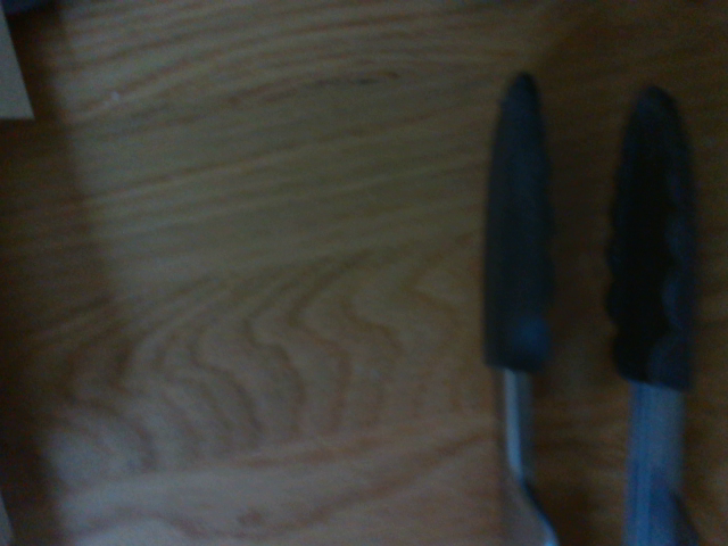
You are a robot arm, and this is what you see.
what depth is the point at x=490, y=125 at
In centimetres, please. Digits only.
21.4
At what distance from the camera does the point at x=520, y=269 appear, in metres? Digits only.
0.180
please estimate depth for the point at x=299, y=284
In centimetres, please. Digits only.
20.9
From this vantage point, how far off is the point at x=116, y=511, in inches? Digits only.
7.9
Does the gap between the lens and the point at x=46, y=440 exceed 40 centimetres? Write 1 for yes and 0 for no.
0
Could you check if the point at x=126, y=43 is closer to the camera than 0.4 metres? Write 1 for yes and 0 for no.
1
